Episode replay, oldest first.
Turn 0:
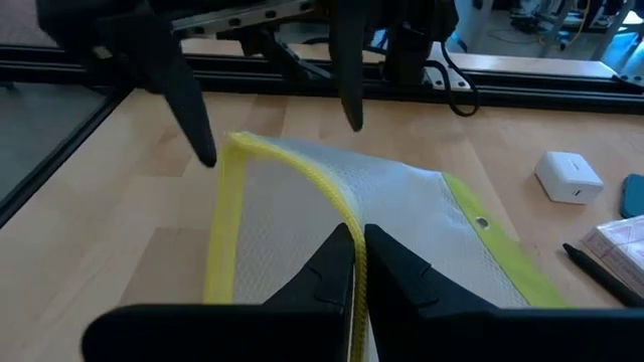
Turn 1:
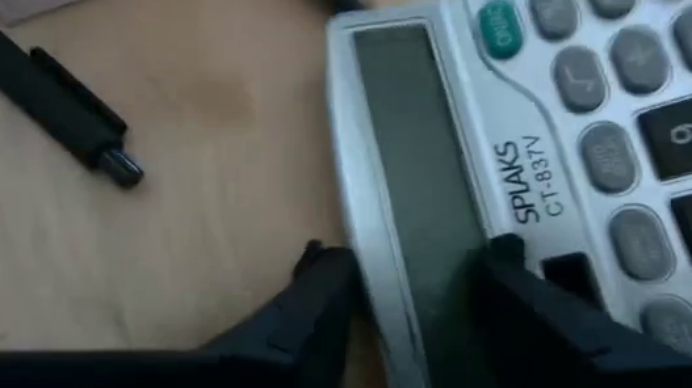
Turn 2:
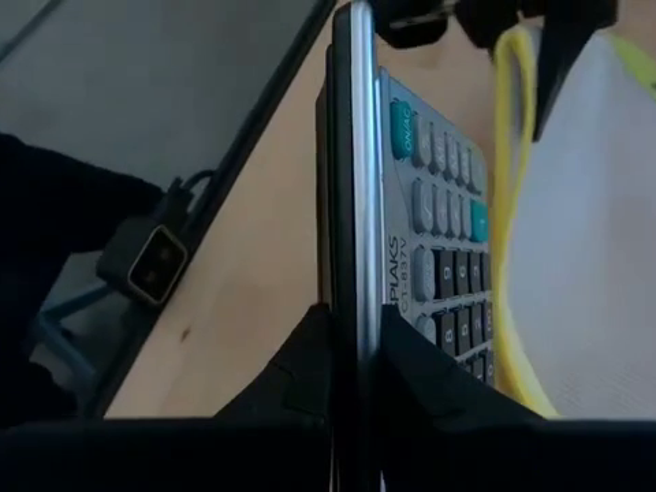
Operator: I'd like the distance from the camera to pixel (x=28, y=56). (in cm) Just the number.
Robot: 186.8
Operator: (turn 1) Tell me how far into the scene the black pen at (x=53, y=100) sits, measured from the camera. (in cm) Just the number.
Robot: 9.9
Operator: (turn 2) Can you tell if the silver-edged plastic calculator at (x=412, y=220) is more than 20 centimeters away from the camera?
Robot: no
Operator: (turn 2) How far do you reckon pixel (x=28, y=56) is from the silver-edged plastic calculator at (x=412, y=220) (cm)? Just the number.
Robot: 234.6
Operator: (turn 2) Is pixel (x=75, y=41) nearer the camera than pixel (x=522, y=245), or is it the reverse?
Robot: pixel (x=522, y=245)
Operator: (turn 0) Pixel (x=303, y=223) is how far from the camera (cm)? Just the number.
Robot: 26.1
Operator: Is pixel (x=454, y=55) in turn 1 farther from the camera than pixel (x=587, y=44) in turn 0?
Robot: no
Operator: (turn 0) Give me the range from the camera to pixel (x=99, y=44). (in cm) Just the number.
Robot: 16.7
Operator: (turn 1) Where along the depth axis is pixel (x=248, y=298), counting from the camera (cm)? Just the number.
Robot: 10.1
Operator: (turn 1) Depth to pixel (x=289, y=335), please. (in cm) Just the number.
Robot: 6.5
